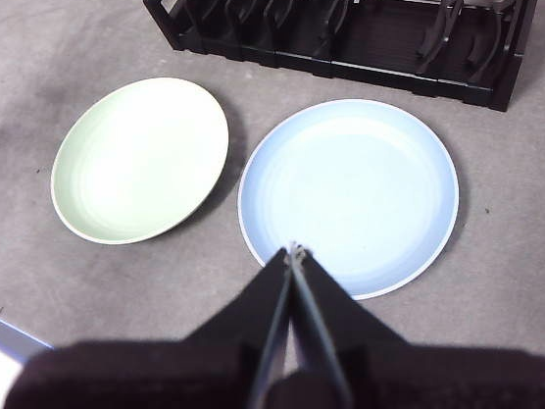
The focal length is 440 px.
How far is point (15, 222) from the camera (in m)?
0.491
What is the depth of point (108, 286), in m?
0.434
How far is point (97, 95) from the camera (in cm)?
55.2
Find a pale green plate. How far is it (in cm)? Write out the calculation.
Position in the image: (139, 161)
Endpoints: (58, 215), (220, 107)
Size in the image = √((220 − 58)² + (215 − 107)²) = 195 px
Actual size ≈ 19.9 cm
Distance from the camera = focal length × actual size ÷ size in the image = 440 × 19.9 ÷ 195 = 44.9 cm
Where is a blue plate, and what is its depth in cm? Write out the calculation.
Position in the image: (351, 180)
Endpoints: (250, 158), (451, 229)
Size in the image = √((451 − 250)² + (229 − 158)²) = 213 px
Actual size ≈ 19.9 cm
Distance from the camera = focal length × actual size ÷ size in the image = 440 × 19.9 ÷ 213 = 41.1 cm
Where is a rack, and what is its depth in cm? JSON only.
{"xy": [453, 48], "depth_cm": 46.0}
